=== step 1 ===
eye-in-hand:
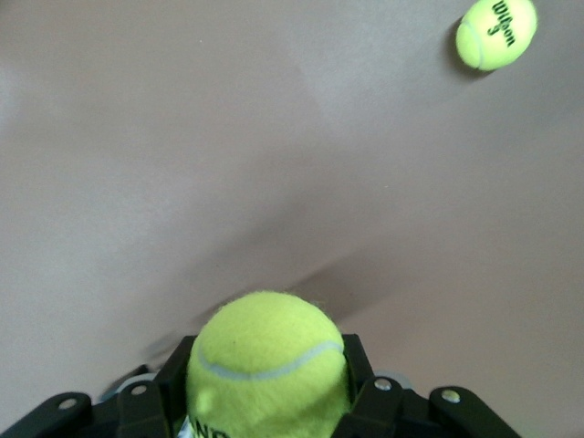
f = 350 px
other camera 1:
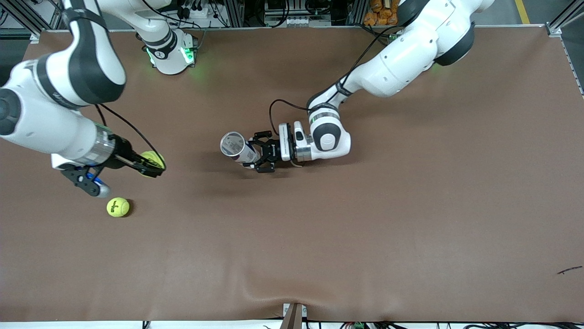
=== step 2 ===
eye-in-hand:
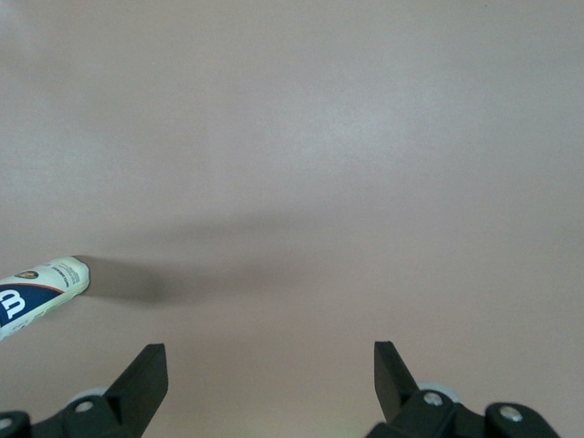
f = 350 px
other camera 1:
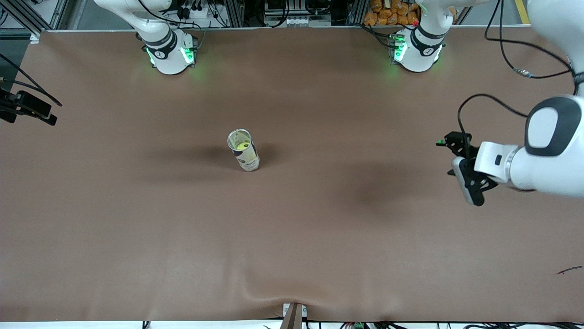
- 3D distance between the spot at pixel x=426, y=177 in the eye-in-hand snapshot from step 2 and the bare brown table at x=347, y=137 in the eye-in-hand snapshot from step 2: 15.2 cm.
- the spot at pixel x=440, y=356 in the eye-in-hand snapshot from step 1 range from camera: 49.4 cm.
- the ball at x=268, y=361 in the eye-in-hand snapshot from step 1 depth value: 12.9 cm.
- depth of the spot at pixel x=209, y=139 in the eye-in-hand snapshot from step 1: 43.2 cm.
